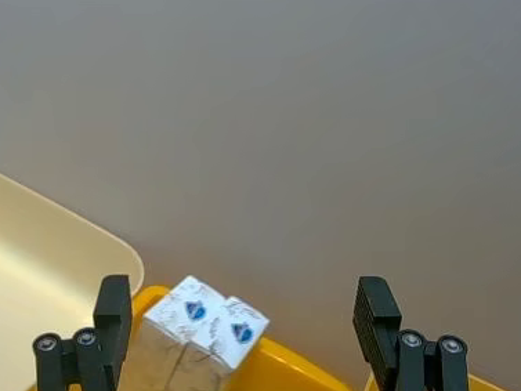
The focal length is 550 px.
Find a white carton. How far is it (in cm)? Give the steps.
Location: (219, 347)
Endpoints: (185, 350), (230, 378)
Size in pixels = sqrt((230 - 185)**2 + (378 - 350)**2) = 53 px
Real size ~ 3.4 cm
Distance from the camera = focal length * real size / size in pixels = 550 * 3.4 / 53 = 35.3 cm
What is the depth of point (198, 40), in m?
0.380
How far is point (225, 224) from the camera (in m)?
0.424
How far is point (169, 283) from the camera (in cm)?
47.3
